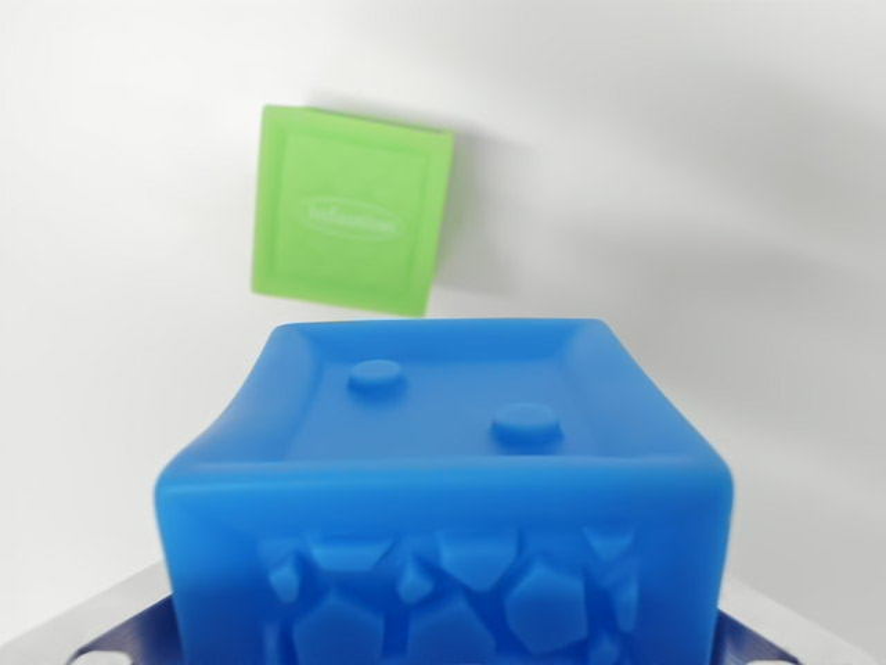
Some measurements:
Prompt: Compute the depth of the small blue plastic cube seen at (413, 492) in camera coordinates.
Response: ~6.9 cm

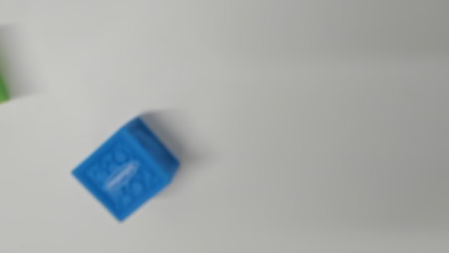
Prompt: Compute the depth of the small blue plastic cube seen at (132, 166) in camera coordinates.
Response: ~37.3 cm

